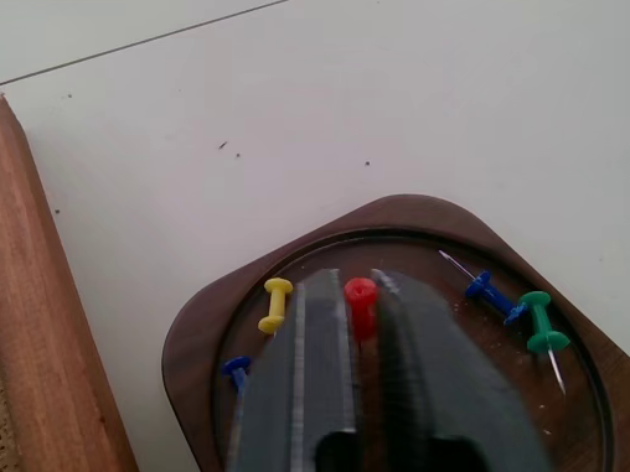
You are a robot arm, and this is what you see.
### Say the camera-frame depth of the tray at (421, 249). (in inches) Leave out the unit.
5.3

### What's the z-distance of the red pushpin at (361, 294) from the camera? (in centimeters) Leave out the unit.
9.6

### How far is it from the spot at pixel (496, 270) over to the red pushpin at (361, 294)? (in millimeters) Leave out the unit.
52

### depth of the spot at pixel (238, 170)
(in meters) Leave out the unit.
0.164

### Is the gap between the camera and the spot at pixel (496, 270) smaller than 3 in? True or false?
False

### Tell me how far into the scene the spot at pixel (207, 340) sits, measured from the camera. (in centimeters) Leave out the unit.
11.4

